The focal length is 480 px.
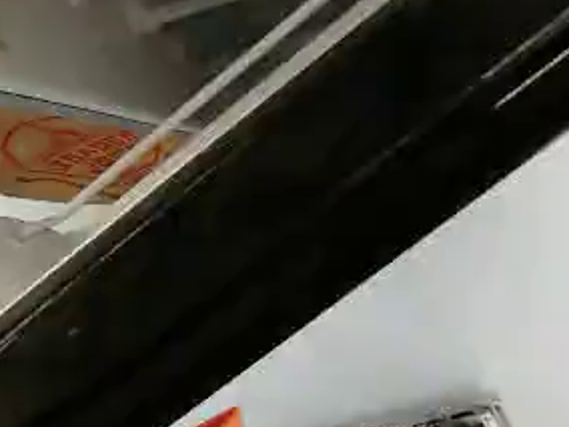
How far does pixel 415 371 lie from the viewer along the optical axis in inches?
34.14

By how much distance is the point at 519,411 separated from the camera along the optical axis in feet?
2.684

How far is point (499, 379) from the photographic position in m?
0.826

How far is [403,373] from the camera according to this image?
0.873 meters

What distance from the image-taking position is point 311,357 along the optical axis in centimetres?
91.7

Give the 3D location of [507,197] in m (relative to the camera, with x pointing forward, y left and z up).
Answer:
(0.819, -0.394, 0.038)

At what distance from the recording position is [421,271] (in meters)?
0.859

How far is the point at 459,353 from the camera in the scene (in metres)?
0.845

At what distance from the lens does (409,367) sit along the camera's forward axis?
870 millimetres

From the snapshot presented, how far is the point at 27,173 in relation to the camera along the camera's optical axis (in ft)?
2.545
